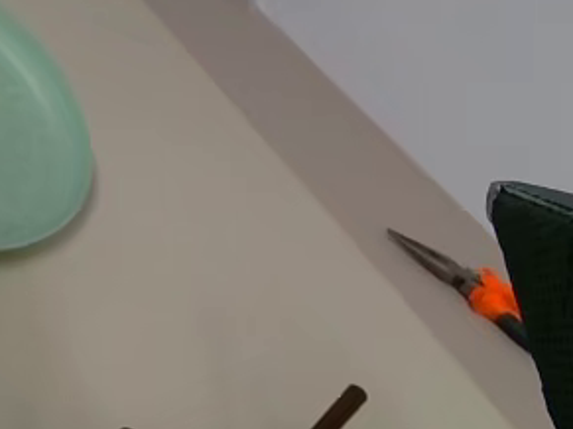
What's the camera depth reading for the surface at [386, 95] (mm)? Reply in plain English. Answer: 737 mm from the camera.
Along the viewing direction, how far away is the surface at [548, 376] (mm)? Reply in plain English. Answer: Close to 96 mm.
How far off is the surface at [424, 311] from whoever took this picture (mm)? Reply in plain English. Answer: Estimated at 533 mm.
Estimate how far from the lens the surface at [331, 54] is. Give it in mm. Reply in plain English. Answer: Its depth is about 770 mm.
The surface at [353, 138] — depth (mm)? Reply in plain English. Answer: Depth: 719 mm.
Calculate the distance from the surface at [386, 95] to the surface at [353, 138]. Give it in mm. Reply in plain English. Answer: I'd say 55 mm.
Please estimate how far the surface at [16, 410] lies from the surface at [548, 376]. Give it in mm. Reply in plain English. Answer: Approximately 250 mm.
